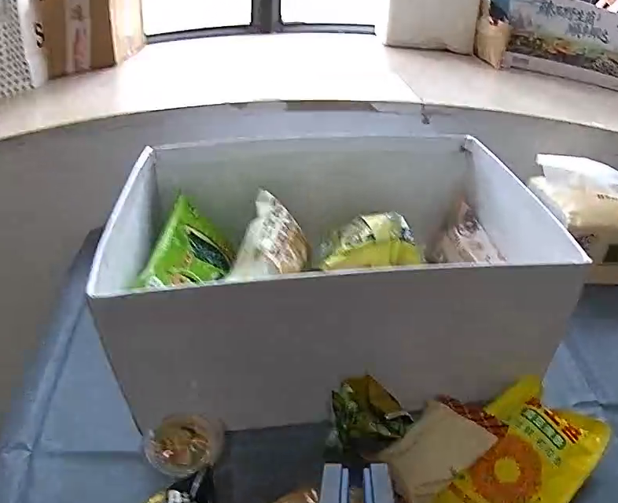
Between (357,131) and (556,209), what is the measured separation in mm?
215

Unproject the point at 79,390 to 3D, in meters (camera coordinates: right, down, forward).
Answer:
(-0.176, 0.096, 0.325)

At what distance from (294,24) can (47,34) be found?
0.495 m

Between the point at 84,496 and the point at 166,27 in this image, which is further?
the point at 166,27

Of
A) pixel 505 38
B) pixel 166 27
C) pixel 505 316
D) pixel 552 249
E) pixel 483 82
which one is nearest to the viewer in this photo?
pixel 505 316

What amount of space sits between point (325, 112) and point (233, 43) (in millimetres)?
447

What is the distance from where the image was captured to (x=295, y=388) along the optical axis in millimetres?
279

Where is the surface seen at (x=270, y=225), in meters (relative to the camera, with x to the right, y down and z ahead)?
(-0.029, -0.020, 0.366)

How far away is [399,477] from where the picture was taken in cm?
24.6

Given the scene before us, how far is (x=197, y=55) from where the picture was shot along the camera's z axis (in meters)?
0.738

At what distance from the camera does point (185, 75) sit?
0.600 meters

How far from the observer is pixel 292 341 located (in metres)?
0.257

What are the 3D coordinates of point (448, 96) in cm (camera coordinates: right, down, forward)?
(15.2, -18.2, 51.9)

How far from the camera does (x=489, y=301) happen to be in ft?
0.853

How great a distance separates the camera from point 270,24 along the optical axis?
93.0 centimetres

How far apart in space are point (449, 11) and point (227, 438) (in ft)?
2.549

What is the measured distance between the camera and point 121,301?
0.753ft

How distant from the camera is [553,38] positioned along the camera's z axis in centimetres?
71.3

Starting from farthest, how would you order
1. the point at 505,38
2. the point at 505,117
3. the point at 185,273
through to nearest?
1. the point at 505,38
2. the point at 505,117
3. the point at 185,273

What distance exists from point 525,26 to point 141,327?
773 millimetres

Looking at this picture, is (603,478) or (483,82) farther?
(483,82)

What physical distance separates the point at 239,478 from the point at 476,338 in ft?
0.552
